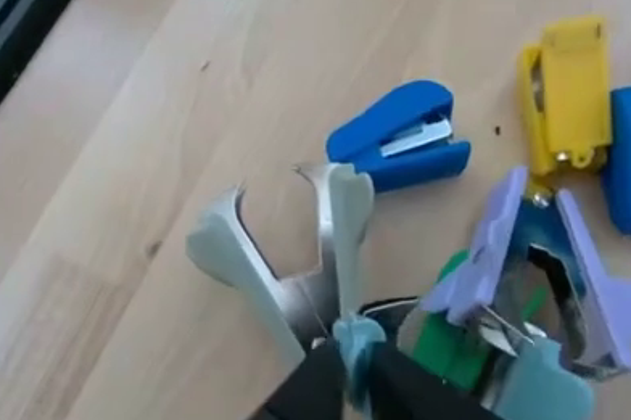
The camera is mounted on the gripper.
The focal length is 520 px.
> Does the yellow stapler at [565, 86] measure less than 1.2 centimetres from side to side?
no
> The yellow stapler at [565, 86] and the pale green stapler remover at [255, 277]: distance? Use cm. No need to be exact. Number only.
10
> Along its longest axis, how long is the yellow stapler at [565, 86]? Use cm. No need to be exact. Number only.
4
